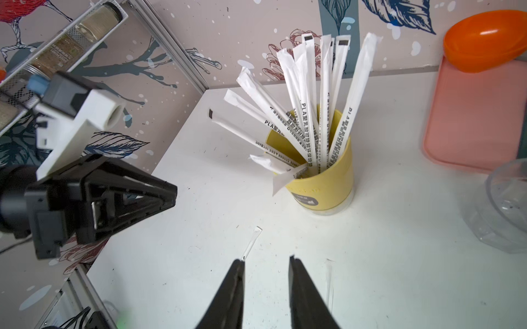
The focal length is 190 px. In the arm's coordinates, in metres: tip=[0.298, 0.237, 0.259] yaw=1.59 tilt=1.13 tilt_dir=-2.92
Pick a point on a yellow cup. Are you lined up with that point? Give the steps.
Yellow cup: at (322, 192)
Going straight down, the gripper lands at: (329, 292)
Gap right in the image ≈ 0.025 m (measured parallel to the ground, though from here the point appears left of the landing spot)
Gap up in the image ≈ 0.099 m
Image right, in the arm's axes = (cos(yaw), sin(yaw)) = (cos(1.59), sin(1.59)) = (-0.019, 1.000)
Image up, in the arm's axes = (-sin(yaw), cos(yaw)) = (-1.000, -0.019)
Move = gap right × image right + gap up × image up = 0.025 × (-0.019, 1.000) + 0.099 × (-1.000, -0.019) = (-0.099, 0.023) m
Goal = tip + move = (0.298, 0.237) + (-0.099, 0.023) = (0.199, 0.260) m
Distance to move = √((-0.099)² + 0.023²) = 0.102 m
Lined up (within 0.02 m)? 0.102 ≥ 0.02, so no
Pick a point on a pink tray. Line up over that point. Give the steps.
Pink tray: at (473, 134)
Going straight down, the gripper lands at: (329, 292)
Gap right in the image ≈ 0.266 m
Gap up in the image ≈ 0.198 m
Image right, in the arm's axes = (cos(yaw), sin(yaw)) = (cos(1.59), sin(1.59)) = (-0.019, 1.000)
Image up, in the arm's axes = (-sin(yaw), cos(yaw)) = (-1.000, -0.019)
Move = gap right × image right + gap up × image up = 0.266 × (-0.019, 1.000) + 0.198 × (-1.000, -0.019) = (-0.203, 0.262) m
Goal = tip + move = (0.298, 0.237) + (-0.203, 0.262) = (0.095, 0.499) m
Distance to move = √((-0.203)² + 0.262²) = 0.331 m
Lined up before moving (within 0.02 m)? 0.331 ≥ 0.02, so no
